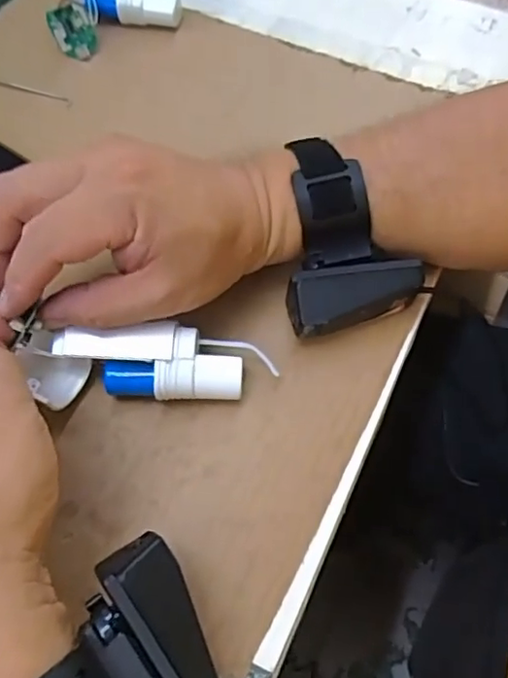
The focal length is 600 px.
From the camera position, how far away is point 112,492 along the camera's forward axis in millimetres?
290

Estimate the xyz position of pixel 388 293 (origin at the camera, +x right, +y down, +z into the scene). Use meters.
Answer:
(0.069, -0.023, 0.306)

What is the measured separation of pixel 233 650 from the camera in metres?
0.26

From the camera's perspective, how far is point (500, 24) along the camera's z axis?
1.465 feet

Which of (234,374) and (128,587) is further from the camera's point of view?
(234,374)

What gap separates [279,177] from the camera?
296 mm

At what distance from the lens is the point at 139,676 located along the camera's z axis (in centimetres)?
21.2

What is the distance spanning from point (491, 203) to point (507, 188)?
0.42 inches

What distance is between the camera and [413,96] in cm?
41.3

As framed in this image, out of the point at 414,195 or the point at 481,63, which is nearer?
the point at 414,195

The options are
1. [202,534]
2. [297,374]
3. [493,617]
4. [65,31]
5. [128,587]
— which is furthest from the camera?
[65,31]

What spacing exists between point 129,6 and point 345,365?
1.034ft

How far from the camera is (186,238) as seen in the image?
26.0 cm

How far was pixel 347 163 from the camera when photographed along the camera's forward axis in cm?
29.4

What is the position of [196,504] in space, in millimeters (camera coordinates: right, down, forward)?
(-27, 78, 283)

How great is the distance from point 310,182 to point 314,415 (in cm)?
11.8

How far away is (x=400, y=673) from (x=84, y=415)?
810mm

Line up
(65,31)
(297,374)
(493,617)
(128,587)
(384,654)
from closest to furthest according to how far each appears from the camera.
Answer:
(128,587), (297,374), (493,617), (65,31), (384,654)

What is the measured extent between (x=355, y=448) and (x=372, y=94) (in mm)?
261

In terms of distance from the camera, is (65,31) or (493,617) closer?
(493,617)

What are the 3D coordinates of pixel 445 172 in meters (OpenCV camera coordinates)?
(0.095, -0.083, 0.296)

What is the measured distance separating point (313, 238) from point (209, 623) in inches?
7.37

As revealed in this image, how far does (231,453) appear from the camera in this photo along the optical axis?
295 millimetres
